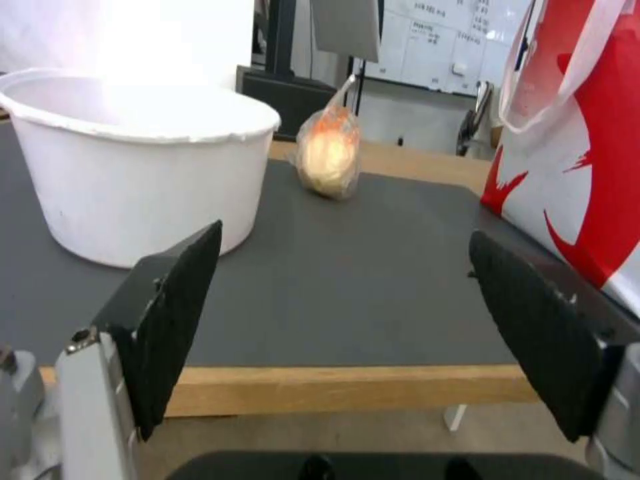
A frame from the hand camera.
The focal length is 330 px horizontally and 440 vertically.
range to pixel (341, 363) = 240 mm
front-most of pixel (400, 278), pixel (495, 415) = pixel (400, 278)
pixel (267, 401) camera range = 230 mm
